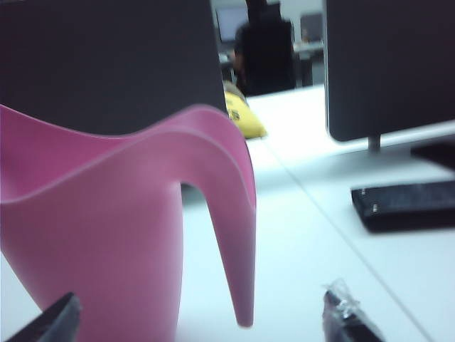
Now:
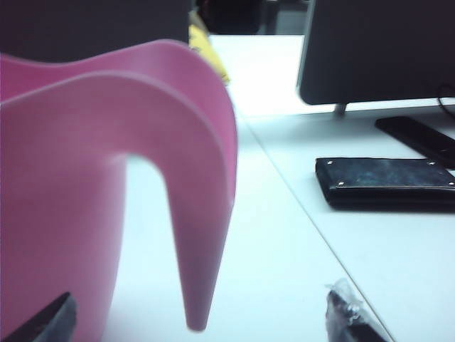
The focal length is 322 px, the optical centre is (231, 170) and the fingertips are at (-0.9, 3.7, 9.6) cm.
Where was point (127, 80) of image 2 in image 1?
[177, 133]
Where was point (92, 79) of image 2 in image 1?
[155, 136]
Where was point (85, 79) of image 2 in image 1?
[151, 136]
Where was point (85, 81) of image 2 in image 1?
[151, 138]
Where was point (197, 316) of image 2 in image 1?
[243, 311]
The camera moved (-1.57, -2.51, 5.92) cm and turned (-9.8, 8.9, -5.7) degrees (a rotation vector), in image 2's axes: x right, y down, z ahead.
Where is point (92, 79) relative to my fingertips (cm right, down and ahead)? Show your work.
In image 1: (155, 136)
Lens distortion: small, but the parallax is too slight for a reliable depth
Depth by eye ≈ 11.2 cm
Right of the camera = (x − centre x) × depth / focal length = (92 − 231) × 11.2 / 322 = -4.8 cm
Down from the camera = (y − centre y) × depth / focal length = (79 − 170) × 11.2 / 322 = -3.2 cm
Offset = (right, down, depth) − fingertips = (-4.8, -3.2, 11.2) − (-0.9, 3.7, 9.6) = (-3.9, -6.9, 1.6) cm
Would the fingertips close on that exact spot? no
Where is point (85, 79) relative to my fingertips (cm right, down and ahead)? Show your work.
In image 1: (151, 136)
Lens distortion: small
With the camera's turn undone = (151, 136) rotated by (9.8, -8.9, 5.7) degrees = (98, 64)
Disparity in y = 64 − 79 = -15 px
Pixels from centre = 64 − 170 = -106 px
Depth = (focal length × move down − pixels from centre × move ahead) / disparity = (322 × (-2.51) − (-106) × 5.92) / (-15) = (-808.22 − (-627.52)) / (-15) = -180.7 / (-15) = 12.0 cm
Right of the camera = (x − centre x) × depth / focal length = (85 − 231) × 12.0 / 322 = -5.4 cm
Down from the camera = (y − centre y) × depth / focal length = (79 − 170) × 12.0 / 322 = -3.4 cm
Offset = (right, down, depth) − fingertips = (-5.4, -3.4, 12.0) − (-0.9, 3.7, 9.6) = (-4.5, -7.1, 2.4) cm
Would the fingertips close on that exact spot? no
